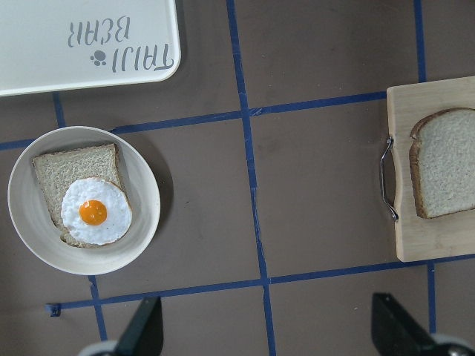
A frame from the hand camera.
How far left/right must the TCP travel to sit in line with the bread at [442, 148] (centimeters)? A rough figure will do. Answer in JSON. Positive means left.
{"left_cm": -25}

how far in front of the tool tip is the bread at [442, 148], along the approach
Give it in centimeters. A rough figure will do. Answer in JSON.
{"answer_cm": 29}

